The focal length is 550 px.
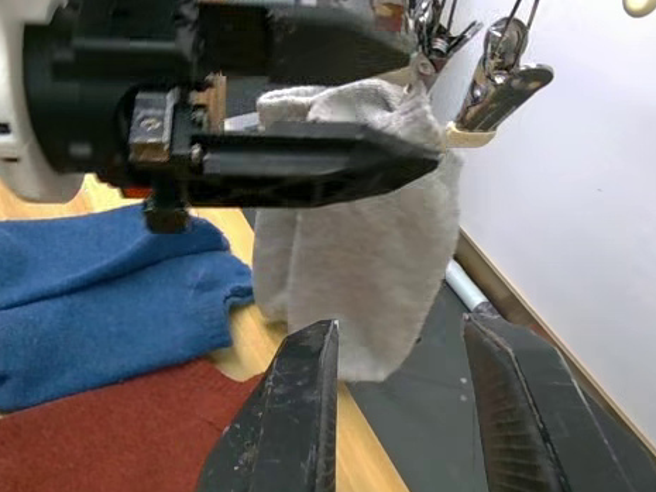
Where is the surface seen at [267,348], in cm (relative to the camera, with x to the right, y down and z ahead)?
(-3.8, 6.6, 35.2)

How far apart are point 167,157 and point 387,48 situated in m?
0.087

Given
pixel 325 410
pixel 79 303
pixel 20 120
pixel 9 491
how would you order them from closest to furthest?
pixel 325 410 < pixel 20 120 < pixel 9 491 < pixel 79 303

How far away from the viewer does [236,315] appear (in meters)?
0.362

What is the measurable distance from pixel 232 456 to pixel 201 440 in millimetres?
252

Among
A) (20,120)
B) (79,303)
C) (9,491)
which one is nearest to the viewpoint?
(20,120)

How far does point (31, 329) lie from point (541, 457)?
0.319 metres

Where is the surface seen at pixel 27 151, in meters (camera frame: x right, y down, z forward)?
(-0.082, -0.026, 0.155)

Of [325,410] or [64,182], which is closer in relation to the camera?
[325,410]

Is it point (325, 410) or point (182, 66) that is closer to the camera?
point (325, 410)

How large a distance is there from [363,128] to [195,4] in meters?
0.060

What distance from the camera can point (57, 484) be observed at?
262 millimetres

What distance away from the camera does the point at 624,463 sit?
0.194 ft

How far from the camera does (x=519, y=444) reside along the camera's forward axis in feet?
0.223

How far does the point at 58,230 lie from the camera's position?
0.382m

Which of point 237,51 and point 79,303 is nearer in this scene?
point 237,51

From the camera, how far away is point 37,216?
16.02 inches

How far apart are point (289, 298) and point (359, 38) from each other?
163mm

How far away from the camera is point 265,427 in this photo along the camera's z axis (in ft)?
0.222

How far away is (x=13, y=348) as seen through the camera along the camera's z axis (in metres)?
0.302

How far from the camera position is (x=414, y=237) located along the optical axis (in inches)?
10.30

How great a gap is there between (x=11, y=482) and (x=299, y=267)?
0.558 ft

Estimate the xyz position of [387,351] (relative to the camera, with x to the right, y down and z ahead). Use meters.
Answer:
(0.035, 0.063, 0.323)
